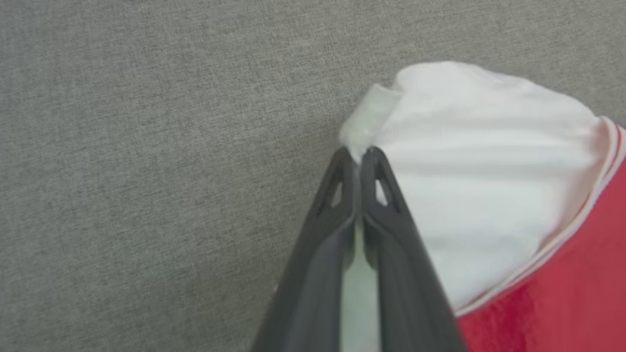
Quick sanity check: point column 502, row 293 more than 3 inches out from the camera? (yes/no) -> yes
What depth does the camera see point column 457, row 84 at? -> The camera is 5.8 inches from point column 457, row 84.
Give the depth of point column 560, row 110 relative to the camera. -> Close to 6.4 inches.
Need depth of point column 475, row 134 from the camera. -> Roughly 5.8 inches.
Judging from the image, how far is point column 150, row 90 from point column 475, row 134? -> Somewhere around 5.5 inches.
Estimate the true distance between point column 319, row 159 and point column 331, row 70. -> Somewhere around 1.7 inches.
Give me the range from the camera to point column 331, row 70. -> Roughly 6.7 inches from the viewpoint.
